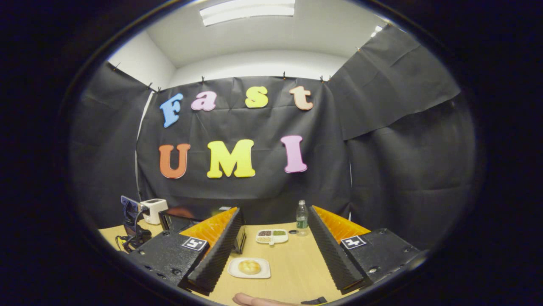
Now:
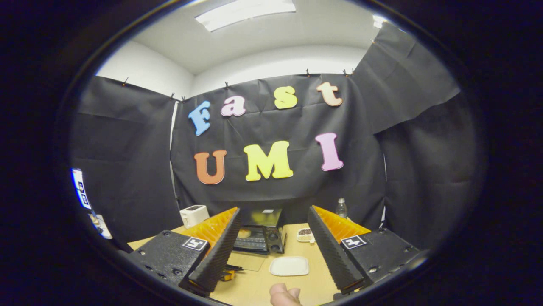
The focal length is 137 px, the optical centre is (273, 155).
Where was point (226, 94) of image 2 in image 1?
[200, 88]
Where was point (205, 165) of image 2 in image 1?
[169, 157]
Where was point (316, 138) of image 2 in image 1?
[282, 140]
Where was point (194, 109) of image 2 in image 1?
[167, 100]
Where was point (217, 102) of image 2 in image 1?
[190, 95]
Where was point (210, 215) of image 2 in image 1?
[170, 211]
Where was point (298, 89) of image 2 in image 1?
[270, 90]
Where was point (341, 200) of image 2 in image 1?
[301, 202]
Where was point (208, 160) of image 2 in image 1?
[171, 153]
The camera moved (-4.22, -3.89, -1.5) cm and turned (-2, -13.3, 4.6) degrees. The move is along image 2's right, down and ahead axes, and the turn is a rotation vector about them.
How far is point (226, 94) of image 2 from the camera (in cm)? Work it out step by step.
In image 1: (200, 88)
Lens distortion: too large to triangulate
Estimated depth ≈ 117.2 cm
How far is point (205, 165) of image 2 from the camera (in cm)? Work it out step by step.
In image 1: (169, 157)
Lens distortion: too large to triangulate
Estimated depth ≈ 105.5 cm
